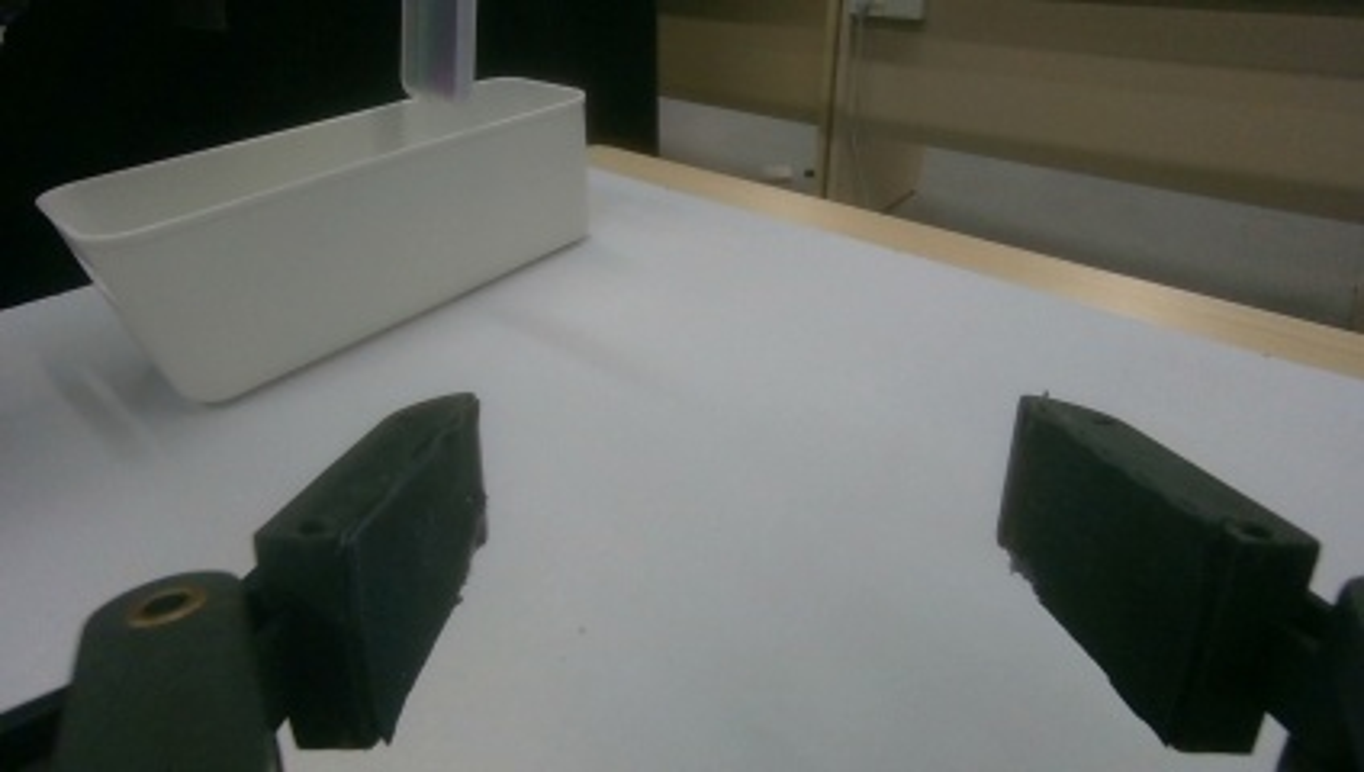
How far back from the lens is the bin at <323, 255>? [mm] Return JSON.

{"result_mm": 348}

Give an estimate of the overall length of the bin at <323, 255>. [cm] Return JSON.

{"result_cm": 25.9}

